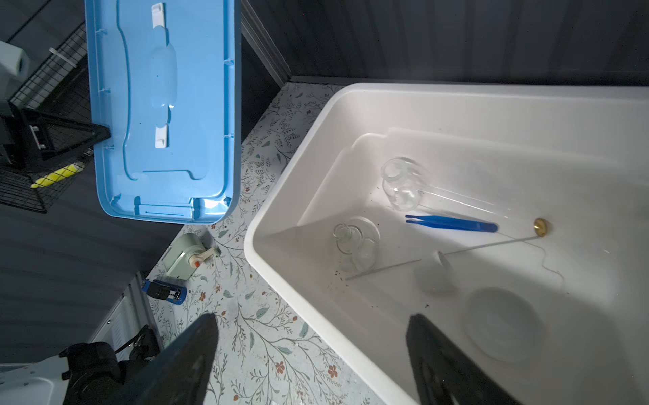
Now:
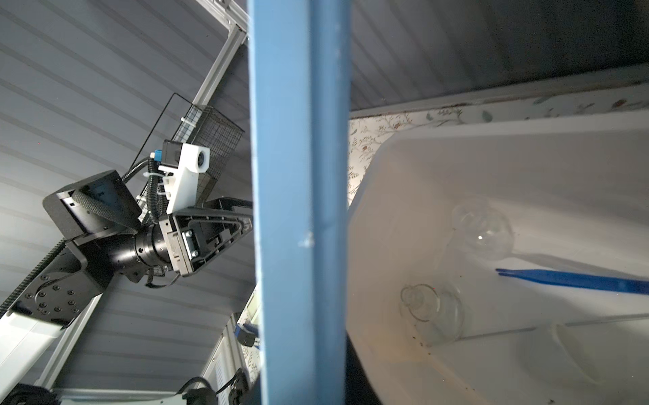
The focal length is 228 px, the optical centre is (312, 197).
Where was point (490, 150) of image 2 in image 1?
[422, 107]
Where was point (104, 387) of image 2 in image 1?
out of view
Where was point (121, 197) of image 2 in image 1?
moved
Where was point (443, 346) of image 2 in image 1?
[358, 278]
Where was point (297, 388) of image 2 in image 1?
moved
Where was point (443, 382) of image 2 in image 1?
[356, 305]
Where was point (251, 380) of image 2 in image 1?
[161, 334]
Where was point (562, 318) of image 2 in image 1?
[441, 250]
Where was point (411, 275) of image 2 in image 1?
[341, 220]
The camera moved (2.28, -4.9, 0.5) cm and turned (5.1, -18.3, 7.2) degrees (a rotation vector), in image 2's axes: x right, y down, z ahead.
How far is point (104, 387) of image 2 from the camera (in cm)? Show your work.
Match in image 1: out of view, so can't triangulate
Depth by eye: about 63.2 cm
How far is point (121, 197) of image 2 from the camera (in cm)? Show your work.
Match in image 1: it moved, so can't triangulate
Depth by eye: about 27.5 cm
